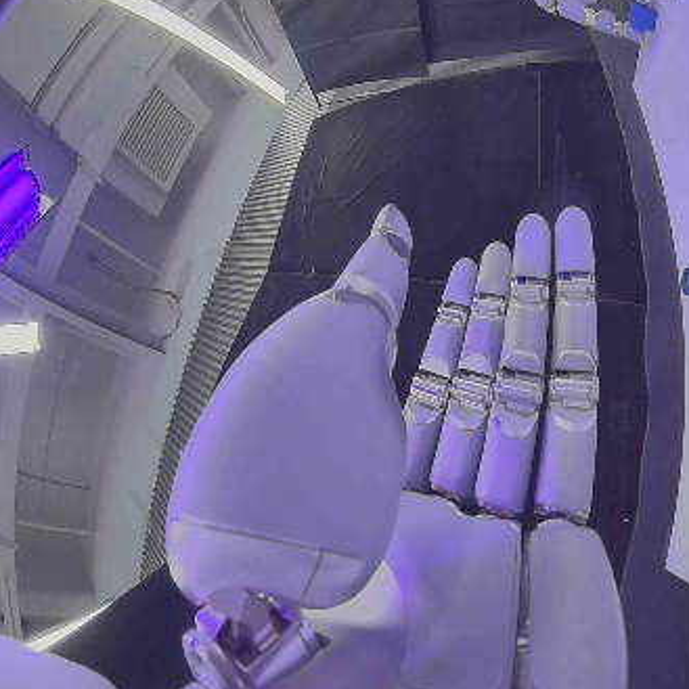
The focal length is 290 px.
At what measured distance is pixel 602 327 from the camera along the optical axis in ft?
1.630

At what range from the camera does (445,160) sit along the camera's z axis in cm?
84.2

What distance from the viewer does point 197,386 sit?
1.387 metres

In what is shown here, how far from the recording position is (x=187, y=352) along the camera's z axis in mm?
1523

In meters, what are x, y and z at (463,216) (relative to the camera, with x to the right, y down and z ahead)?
(0.353, -0.305, 0.760)

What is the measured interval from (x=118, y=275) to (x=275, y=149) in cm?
152.4

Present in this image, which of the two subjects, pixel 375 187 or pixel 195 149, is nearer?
pixel 375 187

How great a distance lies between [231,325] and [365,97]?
1.115 metres

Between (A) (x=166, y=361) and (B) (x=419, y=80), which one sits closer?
(B) (x=419, y=80)

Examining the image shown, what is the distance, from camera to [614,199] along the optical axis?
500 millimetres

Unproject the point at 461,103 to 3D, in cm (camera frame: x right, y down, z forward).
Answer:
(43.5, -73.6, 86.5)

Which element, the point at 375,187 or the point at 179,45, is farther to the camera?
the point at 179,45

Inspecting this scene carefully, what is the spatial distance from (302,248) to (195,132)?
5.874ft

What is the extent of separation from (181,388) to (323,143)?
1.309 m

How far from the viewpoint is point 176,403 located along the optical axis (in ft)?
4.839

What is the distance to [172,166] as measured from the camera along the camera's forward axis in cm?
192.2

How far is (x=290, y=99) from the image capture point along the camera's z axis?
1665 millimetres

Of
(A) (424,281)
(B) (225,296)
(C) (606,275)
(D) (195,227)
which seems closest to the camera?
(C) (606,275)

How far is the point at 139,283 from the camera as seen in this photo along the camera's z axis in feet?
6.401

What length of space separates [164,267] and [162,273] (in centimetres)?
4.2

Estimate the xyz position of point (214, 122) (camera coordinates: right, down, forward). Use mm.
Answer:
(-1202, -1568, 2109)

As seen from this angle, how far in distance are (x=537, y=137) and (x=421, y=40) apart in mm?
642

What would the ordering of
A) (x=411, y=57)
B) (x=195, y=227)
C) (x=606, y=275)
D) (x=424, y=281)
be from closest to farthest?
(x=606, y=275) < (x=424, y=281) < (x=411, y=57) < (x=195, y=227)
